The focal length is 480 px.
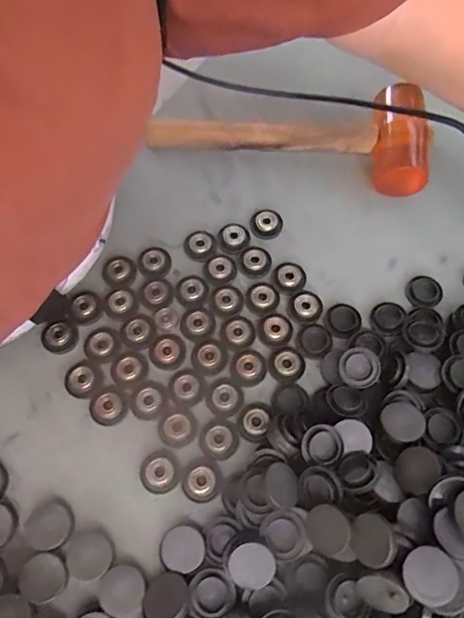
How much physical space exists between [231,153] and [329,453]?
0.330 metres

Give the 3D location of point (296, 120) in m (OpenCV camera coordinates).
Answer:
(0.069, -0.201, 0.512)

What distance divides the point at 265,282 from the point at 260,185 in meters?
0.120

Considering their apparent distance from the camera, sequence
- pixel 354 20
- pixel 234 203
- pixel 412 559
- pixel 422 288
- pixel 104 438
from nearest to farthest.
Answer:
pixel 354 20 → pixel 412 559 → pixel 104 438 → pixel 422 288 → pixel 234 203

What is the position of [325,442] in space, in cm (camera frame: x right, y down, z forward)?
(7.3, 10.4, 37.4)

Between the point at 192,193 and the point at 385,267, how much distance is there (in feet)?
0.692

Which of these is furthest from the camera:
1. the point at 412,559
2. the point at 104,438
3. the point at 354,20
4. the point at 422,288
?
the point at 422,288

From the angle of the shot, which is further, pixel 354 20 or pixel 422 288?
pixel 422 288

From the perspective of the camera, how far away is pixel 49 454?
40.2cm

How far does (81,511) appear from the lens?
0.380 m

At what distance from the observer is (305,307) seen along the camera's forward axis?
44.4 cm

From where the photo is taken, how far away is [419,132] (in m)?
0.481

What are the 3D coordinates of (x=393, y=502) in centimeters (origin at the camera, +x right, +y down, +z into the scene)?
(11.7, 14.1, 35.0)

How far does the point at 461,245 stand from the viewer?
47.5cm

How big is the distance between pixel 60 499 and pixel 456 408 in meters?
0.326

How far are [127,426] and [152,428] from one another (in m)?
0.021

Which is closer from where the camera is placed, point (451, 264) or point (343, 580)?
point (343, 580)

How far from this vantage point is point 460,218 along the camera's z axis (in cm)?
48.9

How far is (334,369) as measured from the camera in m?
0.424

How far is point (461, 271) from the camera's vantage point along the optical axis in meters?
0.466

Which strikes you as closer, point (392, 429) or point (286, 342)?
point (392, 429)

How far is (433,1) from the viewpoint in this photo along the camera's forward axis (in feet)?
0.881

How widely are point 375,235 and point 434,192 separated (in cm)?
7.8
